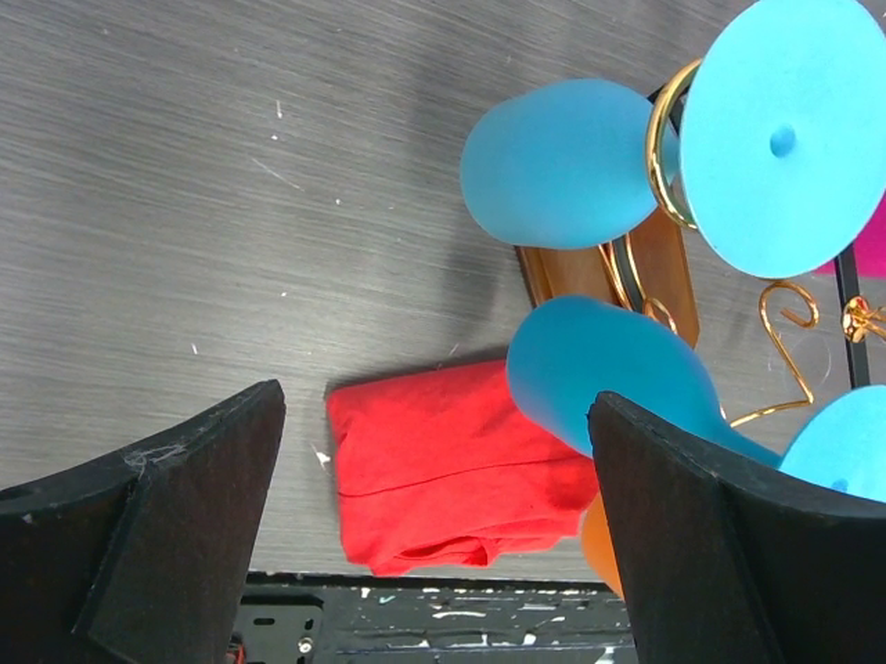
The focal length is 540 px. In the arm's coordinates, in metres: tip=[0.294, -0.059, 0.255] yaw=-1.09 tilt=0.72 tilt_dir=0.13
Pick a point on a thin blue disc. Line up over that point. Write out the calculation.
Thin blue disc: at (782, 137)
Spot straight below the gripper: (338, 285)
Offset right in the picture ≈ 0.097 m
Offset up in the picture ≈ 0.071 m
Picture right, in the arm's axes = (cos(yaw), sin(yaw)) = (cos(-1.09), sin(-1.09)) = (0.462, -0.887)
Picture up, in the arm's axes = (-sin(yaw), cos(yaw)) = (0.887, 0.462)
Move = offset right × picture right + offset up × picture up = 0.097 × (0.462, -0.887) + 0.071 × (0.887, 0.462) = (0.108, -0.053) m
New position = tip + move = (0.294, -0.059) + (0.108, -0.053) = (0.402, -0.112) m
Length of the move = √(0.108² + (-0.053)²) = 0.120 m
Lined up to begin with (within 0.02 m)? 0.120 ≥ 0.02, so no
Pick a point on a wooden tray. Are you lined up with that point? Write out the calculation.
Wooden tray: at (555, 273)
Spot straight below the gripper: (338, 285)
Offset right in the picture ≈ 0.160 m
Offset up in the picture ≈ 0.008 m
Picture right, in the arm's axes = (cos(yaw), sin(yaw)) = (cos(-1.09), sin(-1.09)) = (0.462, -0.887)
Picture up, in the arm's axes = (-sin(yaw), cos(yaw)) = (0.887, 0.462)
Move = offset right × picture right + offset up × picture up = 0.160 × (0.462, -0.887) + 0.008 × (0.887, 0.462) = (0.081, -0.138) m
New position = tip + move = (0.294, -0.059) + (0.081, -0.138) = (0.375, -0.197) m
Length of the move = √(0.081² + (-0.138)²) = 0.160 m
Lined up (within 0.02 m)? 0.160 ≥ 0.02, so no
